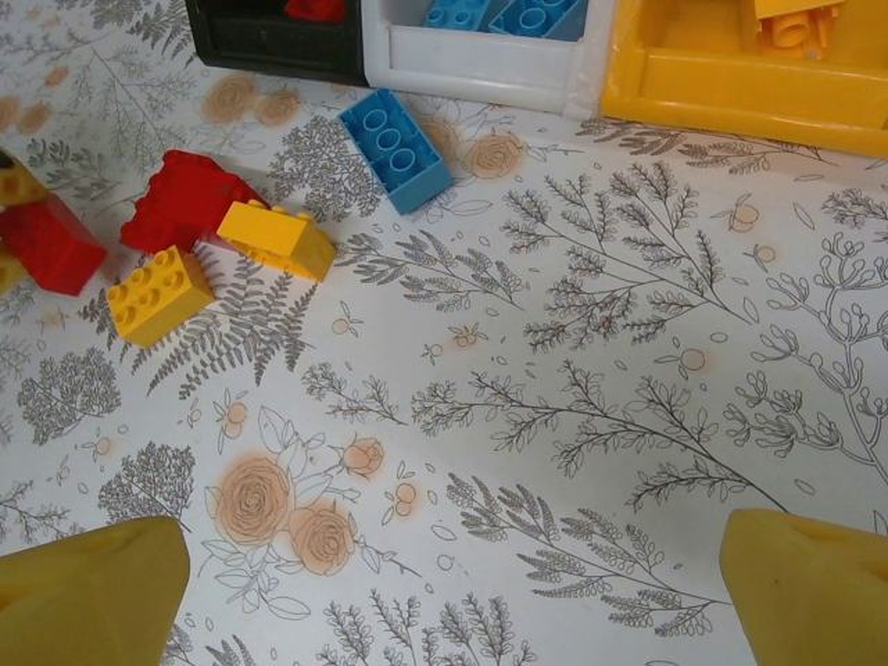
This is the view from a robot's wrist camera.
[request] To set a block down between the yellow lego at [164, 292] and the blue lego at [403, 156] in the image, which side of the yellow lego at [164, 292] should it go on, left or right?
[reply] Right.
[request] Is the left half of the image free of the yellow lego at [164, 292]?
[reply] No.
